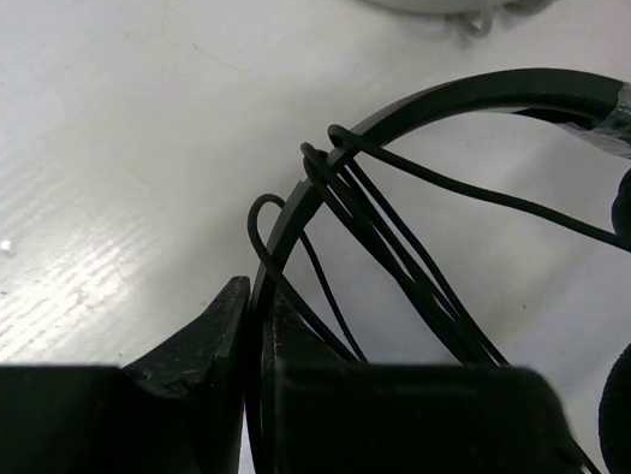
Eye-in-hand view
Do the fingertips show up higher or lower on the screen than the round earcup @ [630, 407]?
Higher.
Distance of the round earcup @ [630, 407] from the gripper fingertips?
11.3 cm.
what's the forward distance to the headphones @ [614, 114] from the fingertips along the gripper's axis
1.2 cm.
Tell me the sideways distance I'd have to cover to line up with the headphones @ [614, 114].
8.6 cm to the right.
